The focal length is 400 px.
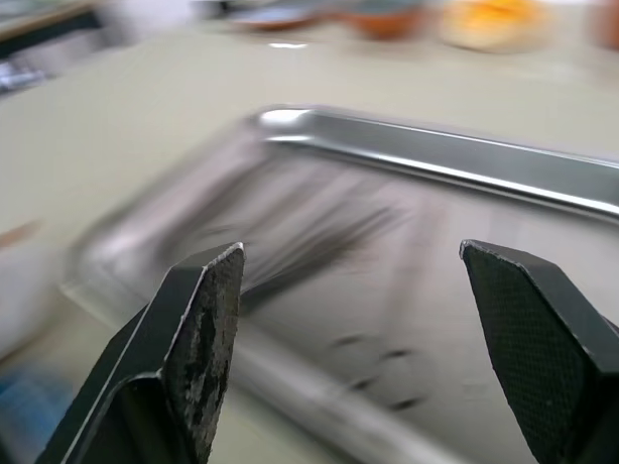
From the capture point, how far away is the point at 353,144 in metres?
0.299

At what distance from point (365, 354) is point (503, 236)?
10.2cm

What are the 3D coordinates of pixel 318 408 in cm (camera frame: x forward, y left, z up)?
(15.9, -0.4, -7.1)

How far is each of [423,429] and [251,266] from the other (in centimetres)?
12.5

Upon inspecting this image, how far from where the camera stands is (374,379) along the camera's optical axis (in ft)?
0.545

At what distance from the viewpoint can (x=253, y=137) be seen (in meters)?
0.312

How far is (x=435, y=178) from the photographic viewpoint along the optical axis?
0.262 metres

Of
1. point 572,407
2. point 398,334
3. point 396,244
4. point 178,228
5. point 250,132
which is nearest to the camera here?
point 572,407

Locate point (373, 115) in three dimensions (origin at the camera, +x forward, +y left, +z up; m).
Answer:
(0.330, -0.054, 0.098)

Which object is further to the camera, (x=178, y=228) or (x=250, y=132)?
(x=250, y=132)

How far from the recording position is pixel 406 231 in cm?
22.8

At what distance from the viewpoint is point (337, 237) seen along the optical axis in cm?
23.6

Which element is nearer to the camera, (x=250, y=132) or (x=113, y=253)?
(x=113, y=253)

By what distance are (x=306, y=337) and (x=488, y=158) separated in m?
0.158

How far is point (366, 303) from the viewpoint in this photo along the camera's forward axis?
7.77 inches

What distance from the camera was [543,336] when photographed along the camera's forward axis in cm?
6.7

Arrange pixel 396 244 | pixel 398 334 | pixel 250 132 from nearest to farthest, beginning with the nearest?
1. pixel 398 334
2. pixel 396 244
3. pixel 250 132

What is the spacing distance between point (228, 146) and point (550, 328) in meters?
0.270

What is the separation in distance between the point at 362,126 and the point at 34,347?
0.246 m

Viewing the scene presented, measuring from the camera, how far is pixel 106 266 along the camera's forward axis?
25.0 cm

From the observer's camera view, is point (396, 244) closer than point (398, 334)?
No

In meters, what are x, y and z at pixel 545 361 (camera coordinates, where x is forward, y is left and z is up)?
(0.066, -0.040, -0.022)
